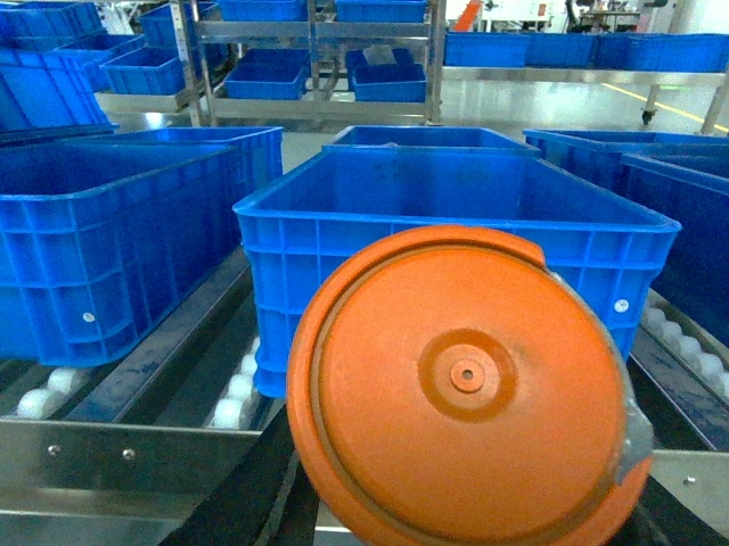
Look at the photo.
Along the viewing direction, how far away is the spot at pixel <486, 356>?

Looking through the camera, the spot at pixel <486, 356> is about 6.4 cm away.

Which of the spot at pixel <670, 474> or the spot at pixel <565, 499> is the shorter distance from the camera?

In the comparison between the spot at pixel <670, 474> and the spot at pixel <565, 499>, the closer to the camera is the spot at pixel <565, 499>.

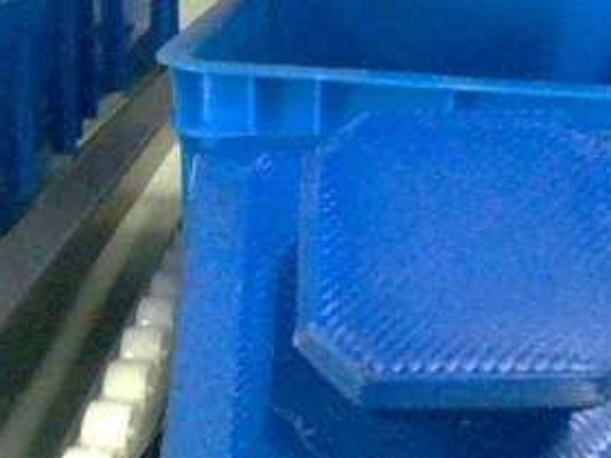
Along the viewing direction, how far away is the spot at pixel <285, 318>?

Looking through the camera, the spot at pixel <285, 318> is about 6.5 cm away.

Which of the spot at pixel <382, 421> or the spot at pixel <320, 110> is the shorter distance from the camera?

In the comparison between the spot at pixel <382, 421> and the spot at pixel <320, 110>, the closer to the camera is the spot at pixel <382, 421>.

